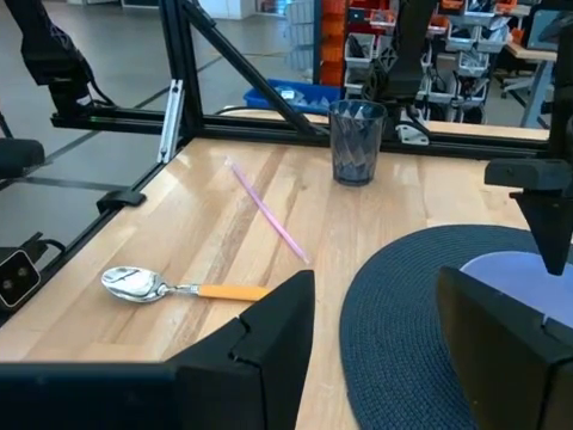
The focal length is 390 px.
the spoon lateral side - Left
the orange handle offset from gripper (L/R) - Left: 136 millimetres
tool tip to the spoon along axis - 241 millimetres
TCP to the orange handle along tool axis - 252 millimetres
